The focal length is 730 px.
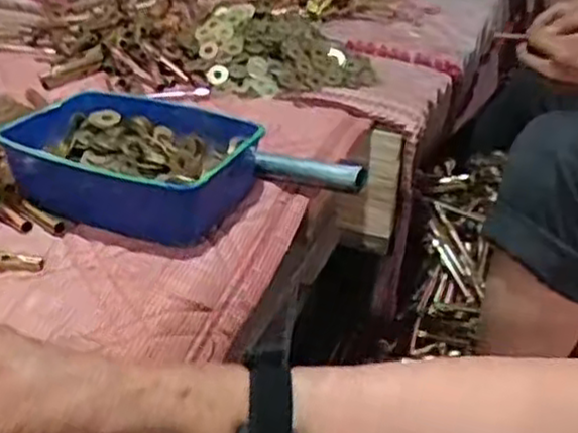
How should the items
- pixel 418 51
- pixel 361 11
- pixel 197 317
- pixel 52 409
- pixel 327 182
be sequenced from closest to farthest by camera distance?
pixel 52 409 < pixel 197 317 < pixel 327 182 < pixel 418 51 < pixel 361 11

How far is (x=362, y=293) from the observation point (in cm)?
102.1

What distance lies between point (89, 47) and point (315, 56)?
29.8 centimetres

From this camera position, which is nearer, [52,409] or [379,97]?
[52,409]

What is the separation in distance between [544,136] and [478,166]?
39.6cm

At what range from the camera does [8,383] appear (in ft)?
1.135

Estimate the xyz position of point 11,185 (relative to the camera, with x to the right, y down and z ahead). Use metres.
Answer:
(-0.243, -0.027, 0.639)

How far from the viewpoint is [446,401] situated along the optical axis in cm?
36.6

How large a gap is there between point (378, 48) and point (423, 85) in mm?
127

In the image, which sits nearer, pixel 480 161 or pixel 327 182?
pixel 327 182

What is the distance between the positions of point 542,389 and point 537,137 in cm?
49.2

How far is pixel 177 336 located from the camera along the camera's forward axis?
520 millimetres

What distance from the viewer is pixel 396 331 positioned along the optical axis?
1.083 metres

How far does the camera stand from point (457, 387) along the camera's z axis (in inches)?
14.62

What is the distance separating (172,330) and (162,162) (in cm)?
19.8

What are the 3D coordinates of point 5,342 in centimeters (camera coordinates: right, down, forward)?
(-14.0, 6.2, 36.0)

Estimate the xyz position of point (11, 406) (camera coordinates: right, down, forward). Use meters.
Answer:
(-0.130, 0.089, 0.342)

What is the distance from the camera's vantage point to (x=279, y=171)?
67.5cm

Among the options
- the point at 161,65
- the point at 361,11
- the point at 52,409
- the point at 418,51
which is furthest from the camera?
the point at 361,11

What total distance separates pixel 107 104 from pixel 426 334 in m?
0.601

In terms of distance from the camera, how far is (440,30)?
4.170ft

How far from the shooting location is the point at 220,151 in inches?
26.26
